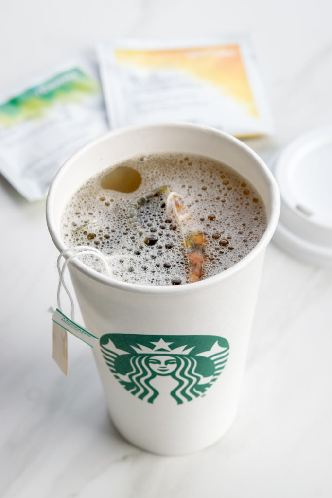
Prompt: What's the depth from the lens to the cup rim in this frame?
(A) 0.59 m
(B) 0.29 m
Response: (B)

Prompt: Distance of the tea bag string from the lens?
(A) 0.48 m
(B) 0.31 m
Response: (B)

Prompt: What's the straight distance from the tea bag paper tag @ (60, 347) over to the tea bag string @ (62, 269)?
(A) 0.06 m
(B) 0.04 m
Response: (A)

